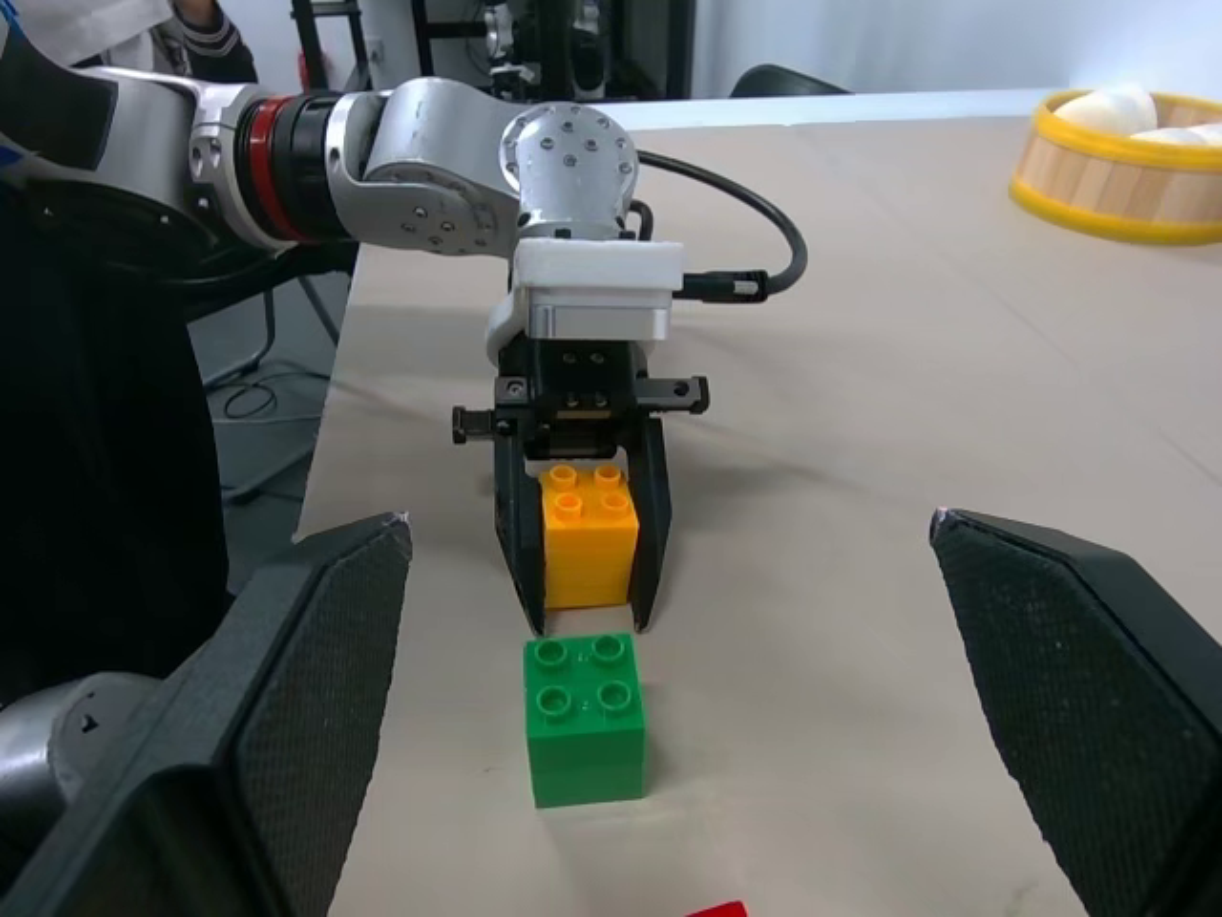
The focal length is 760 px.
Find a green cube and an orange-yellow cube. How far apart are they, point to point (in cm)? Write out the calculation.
Green cube: at (583, 686), depth ≈ 19.3 cm
Orange-yellow cube: at (592, 524), depth ≈ 23.9 cm
Difference across the image ≈ 3.7 cm
Depth difference = 23.9 − 19.3 = 4.6 cm
Total distance = √(difference across the image² + depth difference²) = √(3.7² + 4.6²) = 5.9 cm
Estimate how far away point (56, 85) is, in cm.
26.9
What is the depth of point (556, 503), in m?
0.242
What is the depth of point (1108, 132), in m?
0.537
